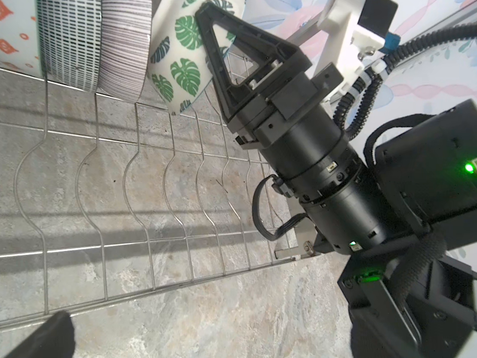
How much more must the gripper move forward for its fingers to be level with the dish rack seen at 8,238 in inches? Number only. 4.2
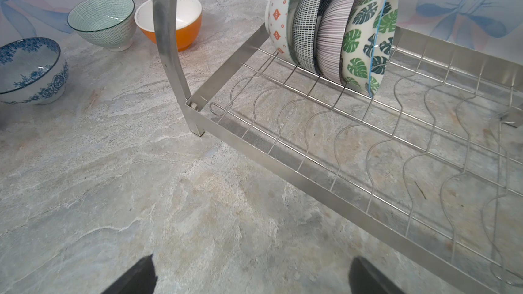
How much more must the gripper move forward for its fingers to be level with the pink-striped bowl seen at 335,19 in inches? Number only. 8.4
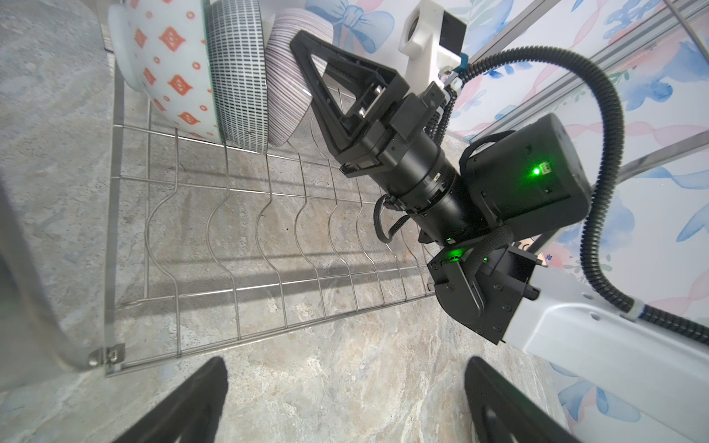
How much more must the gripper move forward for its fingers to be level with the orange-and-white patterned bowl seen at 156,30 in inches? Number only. 4.6
